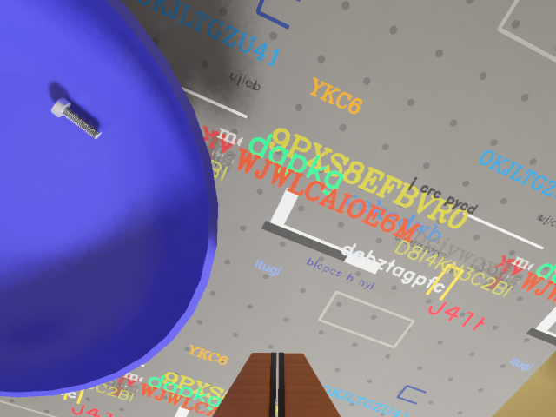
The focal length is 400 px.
| fingertip plane to pixel x=52, y=375 | 31 millimeters |
| the bolt left/right from fingers | left 83 millimeters |
| camera-to-bolt distance | 163 millimeters |
| Aim at the bolt image vertical direction | up |
| pixel x=52, y=375 left-right offset from the jaws | left 100 millimeters |
| left-right and up-down from the gripper axis to pixel x=178, y=245 | left 42 millimeters and up 19 millimeters |
